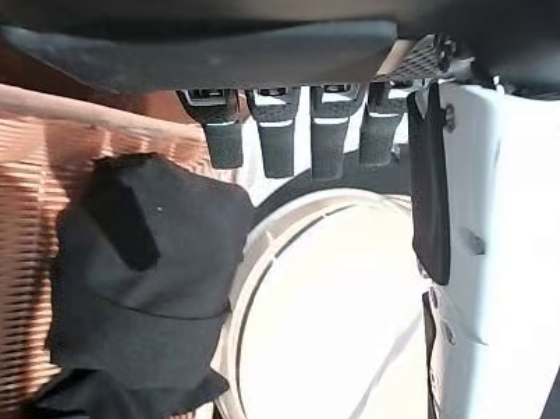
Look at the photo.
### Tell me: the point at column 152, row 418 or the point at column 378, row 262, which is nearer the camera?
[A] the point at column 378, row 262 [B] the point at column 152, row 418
[B] the point at column 152, row 418

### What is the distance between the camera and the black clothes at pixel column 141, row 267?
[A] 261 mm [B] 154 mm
[A] 261 mm

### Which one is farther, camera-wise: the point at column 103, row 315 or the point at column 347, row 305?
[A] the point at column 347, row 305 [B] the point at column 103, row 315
[A] the point at column 347, row 305

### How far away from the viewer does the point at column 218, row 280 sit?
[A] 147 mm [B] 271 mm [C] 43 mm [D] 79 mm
[B] 271 mm

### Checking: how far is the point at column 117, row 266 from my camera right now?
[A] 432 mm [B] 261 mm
[B] 261 mm

